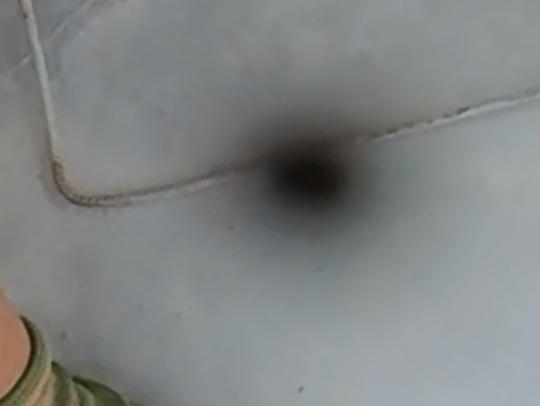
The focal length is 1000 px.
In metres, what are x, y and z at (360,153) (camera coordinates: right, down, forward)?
(0.045, -0.025, 0.508)

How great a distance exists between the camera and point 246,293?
50.2cm

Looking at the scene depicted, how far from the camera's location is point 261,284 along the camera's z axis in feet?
1.648

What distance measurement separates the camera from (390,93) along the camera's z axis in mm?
517

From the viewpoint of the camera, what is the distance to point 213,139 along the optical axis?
0.513 meters

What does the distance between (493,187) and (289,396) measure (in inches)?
5.74

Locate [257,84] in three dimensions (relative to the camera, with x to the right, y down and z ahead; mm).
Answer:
(-7, -62, 522)

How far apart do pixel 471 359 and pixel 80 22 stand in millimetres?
267

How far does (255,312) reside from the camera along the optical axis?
50.1cm

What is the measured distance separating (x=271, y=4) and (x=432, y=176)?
4.96 inches

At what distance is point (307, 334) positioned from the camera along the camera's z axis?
498mm

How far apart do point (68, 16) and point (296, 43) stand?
123 millimetres

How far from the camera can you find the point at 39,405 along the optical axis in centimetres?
39.7

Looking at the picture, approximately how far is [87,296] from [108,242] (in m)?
0.030

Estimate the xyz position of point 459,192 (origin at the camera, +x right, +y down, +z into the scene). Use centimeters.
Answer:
(9.5, -0.5, 50.8)

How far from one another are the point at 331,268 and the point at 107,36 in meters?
0.172

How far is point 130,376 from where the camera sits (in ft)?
1.630

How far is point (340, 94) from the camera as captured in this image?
0.519m
